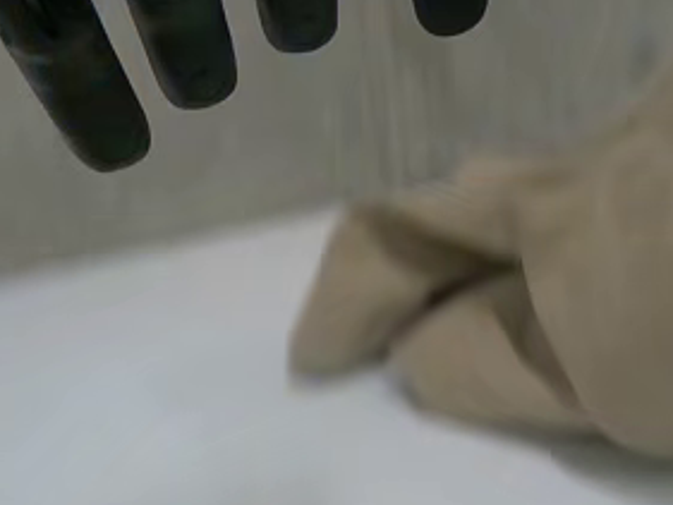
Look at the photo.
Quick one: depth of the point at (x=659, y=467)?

It's about 35.7 cm away.

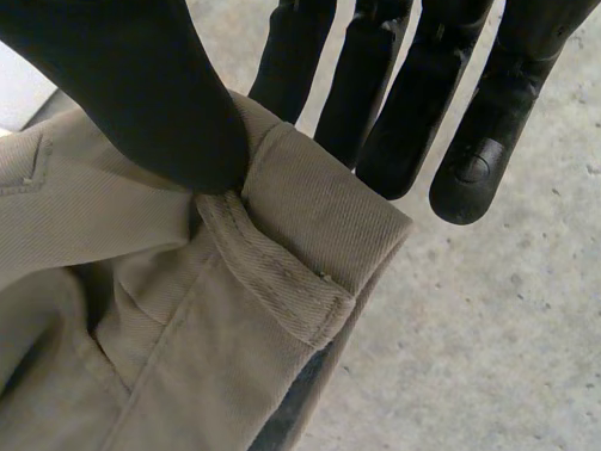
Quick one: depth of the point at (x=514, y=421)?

It's about 55.3 cm away.

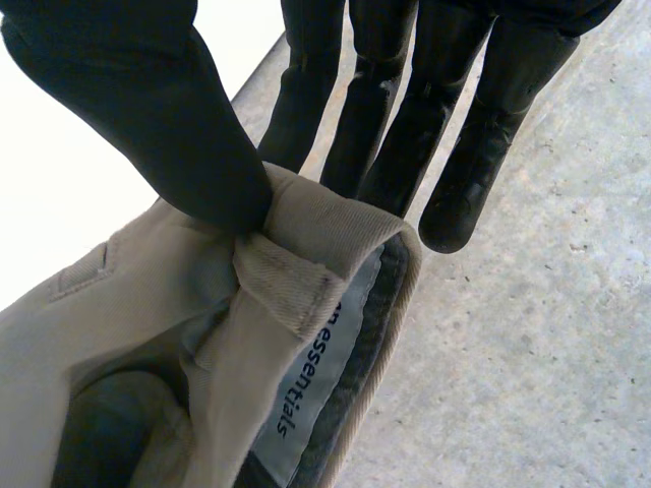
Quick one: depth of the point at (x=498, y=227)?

It's about 67.9 cm away.

